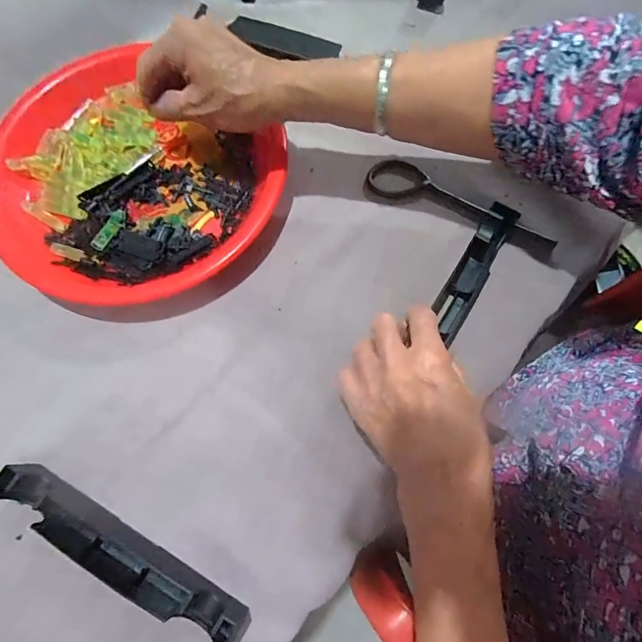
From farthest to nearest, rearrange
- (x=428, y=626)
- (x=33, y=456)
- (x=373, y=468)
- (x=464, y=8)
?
(x=464, y=8), (x=33, y=456), (x=373, y=468), (x=428, y=626)

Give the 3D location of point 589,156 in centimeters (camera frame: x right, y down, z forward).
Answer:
(17.4, -10.6, 24.1)

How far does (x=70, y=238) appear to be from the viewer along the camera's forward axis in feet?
1.18

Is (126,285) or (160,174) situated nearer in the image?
(126,285)

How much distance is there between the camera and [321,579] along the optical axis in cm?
27.1

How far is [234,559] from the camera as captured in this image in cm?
28.1

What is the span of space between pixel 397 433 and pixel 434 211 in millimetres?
216

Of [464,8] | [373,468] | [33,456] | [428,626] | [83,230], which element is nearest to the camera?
[428,626]

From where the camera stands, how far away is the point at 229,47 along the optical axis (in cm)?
29.3

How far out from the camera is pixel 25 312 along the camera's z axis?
0.37m

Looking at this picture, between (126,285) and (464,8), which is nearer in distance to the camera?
(126,285)

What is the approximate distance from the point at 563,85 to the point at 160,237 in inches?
12.40

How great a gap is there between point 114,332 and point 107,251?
6.8 centimetres

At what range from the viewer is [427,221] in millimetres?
353

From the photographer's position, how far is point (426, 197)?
0.36 m

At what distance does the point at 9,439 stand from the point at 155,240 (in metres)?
0.20

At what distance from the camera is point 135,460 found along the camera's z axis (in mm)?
307

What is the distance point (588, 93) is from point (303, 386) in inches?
10.53

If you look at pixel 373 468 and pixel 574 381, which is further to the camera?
pixel 574 381

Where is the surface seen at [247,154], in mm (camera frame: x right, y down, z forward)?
(-66, -152, 373)

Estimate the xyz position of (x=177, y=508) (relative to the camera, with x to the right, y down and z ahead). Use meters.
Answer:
(-0.105, 0.141, 0.293)

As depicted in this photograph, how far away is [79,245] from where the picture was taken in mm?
354

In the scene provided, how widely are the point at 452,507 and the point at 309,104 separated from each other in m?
0.29
